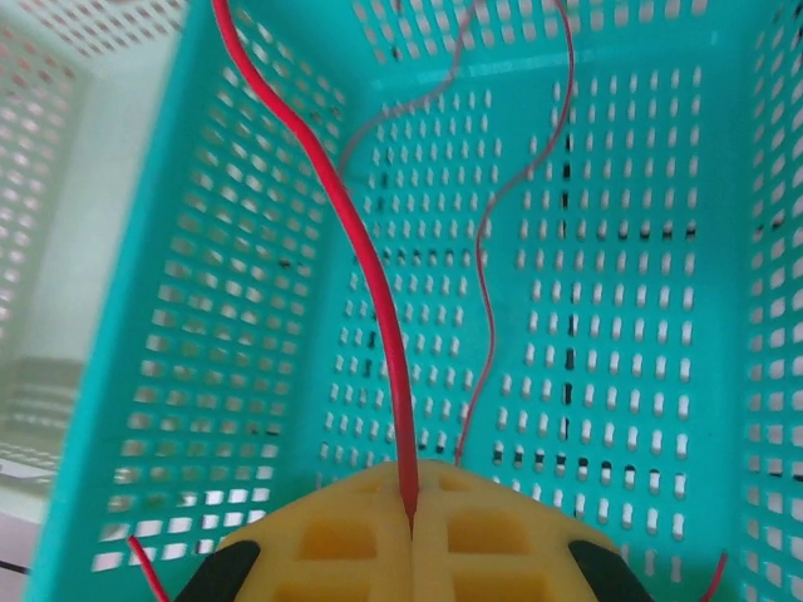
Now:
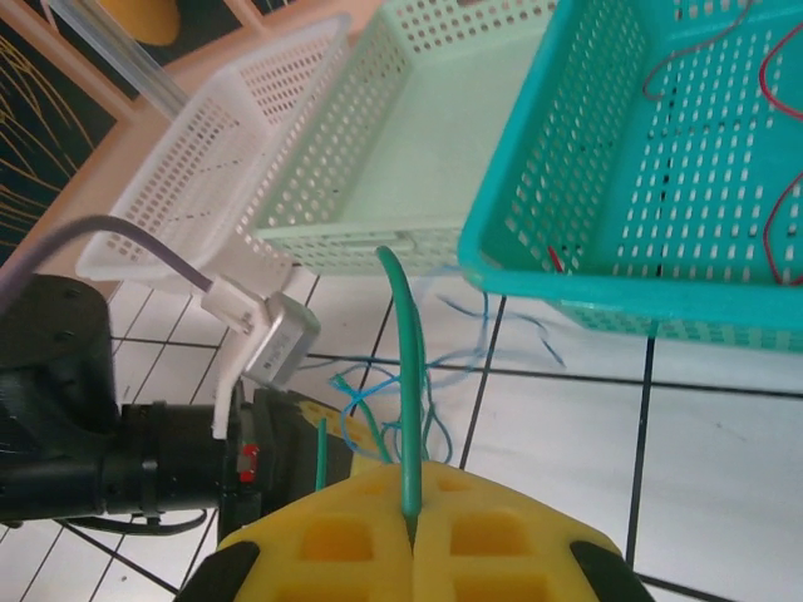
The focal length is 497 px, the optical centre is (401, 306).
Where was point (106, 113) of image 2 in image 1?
out of view
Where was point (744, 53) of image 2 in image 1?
[461, 125]
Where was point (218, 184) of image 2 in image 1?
out of view
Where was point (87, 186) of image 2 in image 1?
out of view
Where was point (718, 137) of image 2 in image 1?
[429, 273]
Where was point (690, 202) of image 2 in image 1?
hidden
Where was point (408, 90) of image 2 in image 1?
[90, 117]
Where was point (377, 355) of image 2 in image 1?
hidden
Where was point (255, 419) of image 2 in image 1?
out of view
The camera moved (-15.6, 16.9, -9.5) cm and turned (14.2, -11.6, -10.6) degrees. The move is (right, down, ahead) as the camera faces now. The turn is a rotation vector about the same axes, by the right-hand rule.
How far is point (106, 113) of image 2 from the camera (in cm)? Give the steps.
Match in image 1: out of view, so can't triangulate
Depth ~ 78.1 cm
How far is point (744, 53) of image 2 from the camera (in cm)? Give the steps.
Match in image 1: (461, 125)
Lens distortion: small
With the camera's turn undone = (461, 125) rotated by (-14.2, 11.6, 10.6) degrees = (582, 273)
Disparity in y = 273 - 53 = 220 px
Pixels from centre = 273 - 306 = -33 px
Depth = (focal length * move down - pixels from centre * move ahead) / disparity = (497 * 16.9 - (-33) * (-9.5)) / 220 = (8399.3 - 313.5) / 220 = 8085.8 / 220 = 36.8 cm
